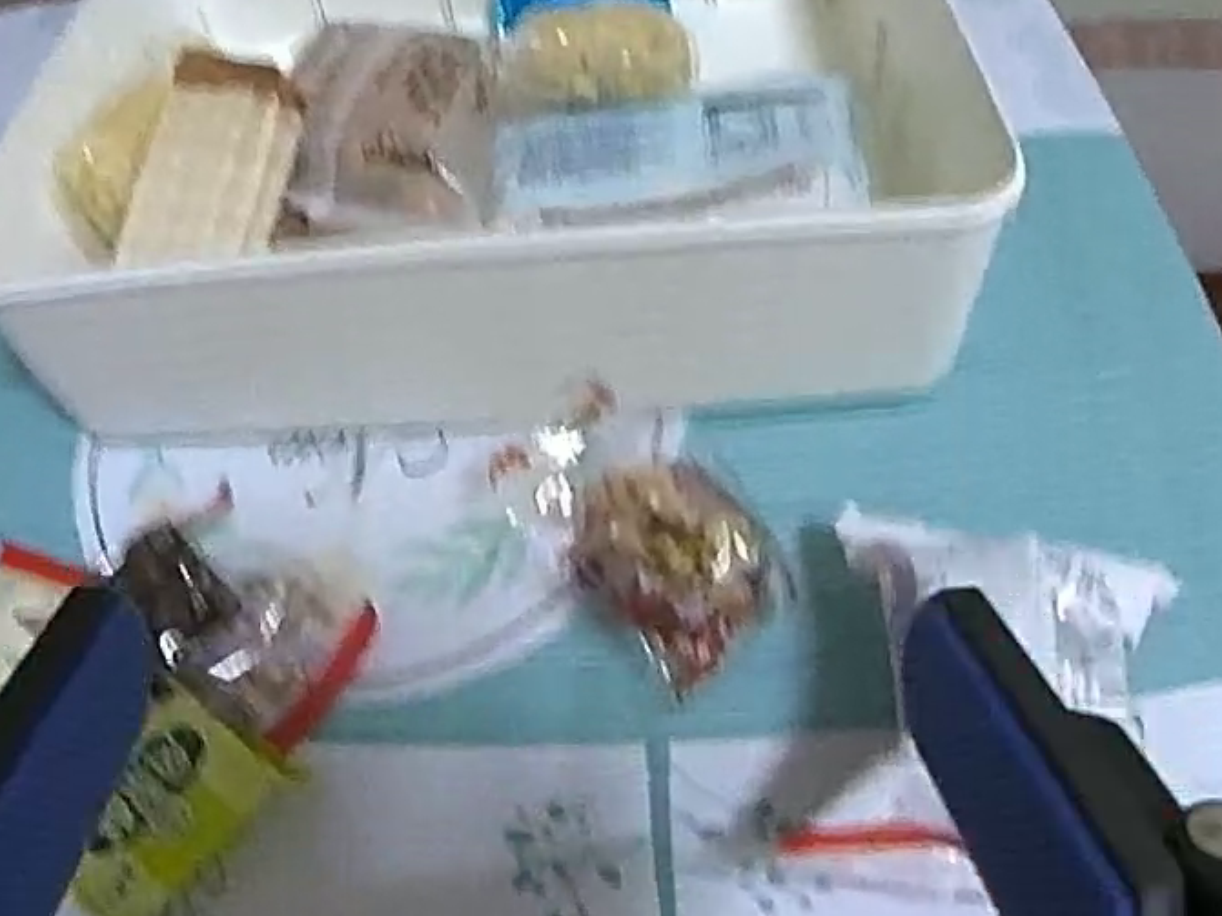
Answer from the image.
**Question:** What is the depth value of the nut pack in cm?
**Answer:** Approx. 27.3 centimetres.

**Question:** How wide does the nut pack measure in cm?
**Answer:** Approx. 4.8 centimetres.

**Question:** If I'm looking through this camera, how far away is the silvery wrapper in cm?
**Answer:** Approx. 21.4 centimetres.

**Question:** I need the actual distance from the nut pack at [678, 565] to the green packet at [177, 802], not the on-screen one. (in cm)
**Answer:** Approx. 14.2 centimetres.

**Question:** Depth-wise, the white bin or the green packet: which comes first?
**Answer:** The green packet.

